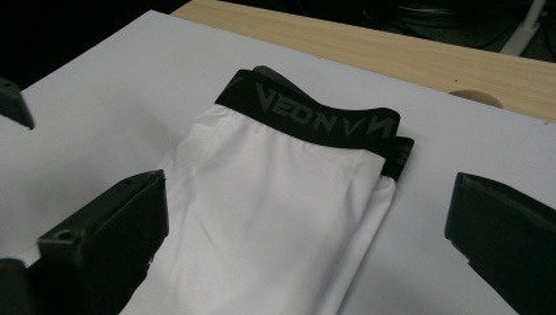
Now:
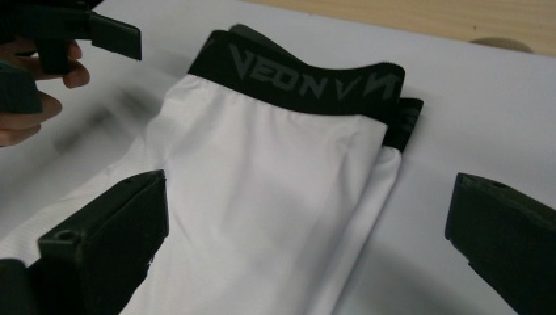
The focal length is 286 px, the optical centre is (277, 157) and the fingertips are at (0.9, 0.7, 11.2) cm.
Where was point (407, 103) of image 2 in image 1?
[401, 141]
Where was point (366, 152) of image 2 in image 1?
[368, 180]
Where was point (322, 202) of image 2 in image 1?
[332, 218]
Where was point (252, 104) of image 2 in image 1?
[273, 134]
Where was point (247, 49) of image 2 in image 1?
[270, 87]
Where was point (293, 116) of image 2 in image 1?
[307, 146]
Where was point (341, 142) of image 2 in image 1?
[348, 170]
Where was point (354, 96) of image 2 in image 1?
[359, 133]
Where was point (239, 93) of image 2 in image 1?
[262, 124]
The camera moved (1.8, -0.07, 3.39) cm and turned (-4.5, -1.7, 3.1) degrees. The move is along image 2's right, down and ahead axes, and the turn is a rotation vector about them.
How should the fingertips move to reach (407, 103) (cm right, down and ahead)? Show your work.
Match in image 1: (401, 141)
Lens distortion: small
Corrected for the turn = (401, 141) rotated by (4.5, 1.7, -3.1) degrees = (411, 111)
Disparity in y = 111 - 103 = 8 px, too small to triangulate
Estimated depth ≈ 16.7 cm
Right of the camera = (x - centre x) · depth / focal length = (407 - 277) · 16.7 / 286 = 7.6 cm
Down from the camera = (y - centre y) · depth / focal length = (103 - 157) · 16.7 / 286 = -3.2 cm
From the fingertips = (right, down, depth) - fingertips = (7.6, -3.2, 16.7) - (0.9, 0.7, 11.2) = (6.7, -3.9, 5.5) cm
Between the fingers? no
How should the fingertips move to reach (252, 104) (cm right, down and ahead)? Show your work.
Match in image 1: (273, 134)
Lens distortion: small
Corrected for the turn = (273, 134) rotated by (4.5, 1.7, -3.1) degrees = (280, 111)
Disparity in x = 280 - 252 = 28 px
Pixels from centre = 280 - 277 = 3 px
Depth = (focal length · move right - pixels from centre · move ahead) / disparity = (286 · 1.8 - 3 · 3.39) / 28 = (514.8 - 10.17) / 28 = 504.63 / 28 = 18.0 cm
Right of the camera = (x - centre x) · depth / focal length = (252 - 277) · 18.0 / 286 = -1.6 cm
Down from the camera = (y - centre y) · depth / focal length = (104 - 157) · 18.0 / 286 = -3.3 cm
From the fingertips = (right, down, depth) - fingertips = (-1.6, -3.3, 18.0) - (0.9, 0.7, 11.2) = (-2.5, -4.0, 6.8) cm
Between the fingers? no
